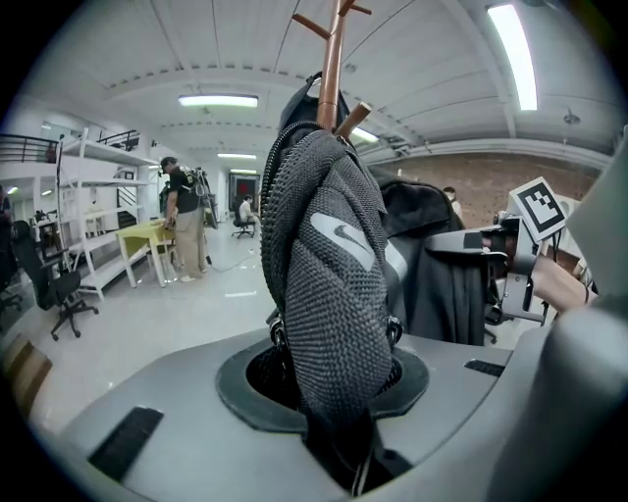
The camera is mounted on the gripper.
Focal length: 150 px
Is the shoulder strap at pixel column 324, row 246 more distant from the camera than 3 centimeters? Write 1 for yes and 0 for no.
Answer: 1
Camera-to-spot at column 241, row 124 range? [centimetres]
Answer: approx. 260 centimeters
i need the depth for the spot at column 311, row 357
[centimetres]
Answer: approx. 5 centimeters
